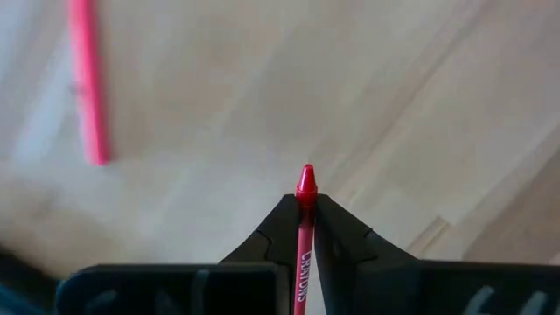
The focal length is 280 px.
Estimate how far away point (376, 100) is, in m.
0.143
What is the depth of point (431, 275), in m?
0.035
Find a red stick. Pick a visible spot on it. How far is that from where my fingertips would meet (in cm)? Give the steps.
Where the fingertips would meet: at (308, 209), depth ~ 11.0 cm
Red stick: at (87, 83), depth ~ 14.8 cm
Forward = object depth - fingertip depth = 14.8 - 11.0 = 3.8 cm
Right of the fingertips ~ -11.3 cm
Down from the fingertips ~ -5.9 cm
Distance = sqrt(forward**2 + right**2 + down**2) = sqrt(3.8**2 + (-11.3)**2 + (-5.9)**2) = 13.3 cm
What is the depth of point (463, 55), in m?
0.135
